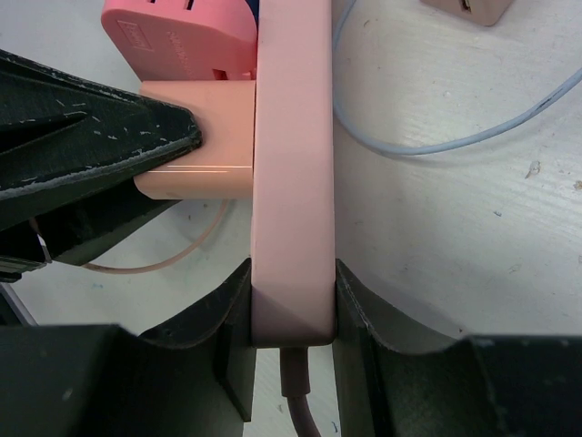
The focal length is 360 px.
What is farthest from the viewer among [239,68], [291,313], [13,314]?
[13,314]

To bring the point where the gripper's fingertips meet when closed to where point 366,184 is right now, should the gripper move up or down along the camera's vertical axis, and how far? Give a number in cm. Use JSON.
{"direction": "up", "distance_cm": 3.6}

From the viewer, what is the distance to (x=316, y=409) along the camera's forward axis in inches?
6.85

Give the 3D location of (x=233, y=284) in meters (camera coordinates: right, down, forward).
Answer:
(-0.020, 0.019, 0.112)

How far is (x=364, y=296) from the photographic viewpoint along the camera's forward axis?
10.1 centimetres

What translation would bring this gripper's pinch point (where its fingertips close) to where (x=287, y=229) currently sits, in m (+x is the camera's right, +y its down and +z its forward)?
(-0.002, -0.016, -0.034)

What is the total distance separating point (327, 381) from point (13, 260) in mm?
140

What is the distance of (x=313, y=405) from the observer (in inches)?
6.89

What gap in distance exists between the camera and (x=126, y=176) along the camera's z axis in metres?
0.12

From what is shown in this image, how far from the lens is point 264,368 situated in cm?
19.2

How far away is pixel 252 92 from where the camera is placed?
5.17 inches

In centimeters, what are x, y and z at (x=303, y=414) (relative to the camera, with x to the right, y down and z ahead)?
(0.2, 6.5, 12.2)

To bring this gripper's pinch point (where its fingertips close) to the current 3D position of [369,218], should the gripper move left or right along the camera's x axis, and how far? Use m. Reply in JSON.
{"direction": "right", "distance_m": 0.034}

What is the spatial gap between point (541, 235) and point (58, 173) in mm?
163

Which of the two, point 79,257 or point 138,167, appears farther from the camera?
point 79,257

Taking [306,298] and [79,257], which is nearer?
[306,298]

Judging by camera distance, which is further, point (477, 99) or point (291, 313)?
point (477, 99)

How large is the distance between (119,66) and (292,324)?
26.9cm

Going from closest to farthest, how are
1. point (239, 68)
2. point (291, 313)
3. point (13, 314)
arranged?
point (291, 313)
point (239, 68)
point (13, 314)

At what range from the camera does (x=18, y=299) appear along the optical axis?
35.6 cm

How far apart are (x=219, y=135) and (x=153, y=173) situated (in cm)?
2.7

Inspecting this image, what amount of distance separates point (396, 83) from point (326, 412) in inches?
6.21

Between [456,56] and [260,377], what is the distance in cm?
18.1

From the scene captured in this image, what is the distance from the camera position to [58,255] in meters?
0.14

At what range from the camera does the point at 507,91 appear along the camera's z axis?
13.7cm

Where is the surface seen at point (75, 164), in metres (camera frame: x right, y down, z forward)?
(-0.067, -0.018, 0.107)

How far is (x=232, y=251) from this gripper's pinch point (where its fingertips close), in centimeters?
6.9
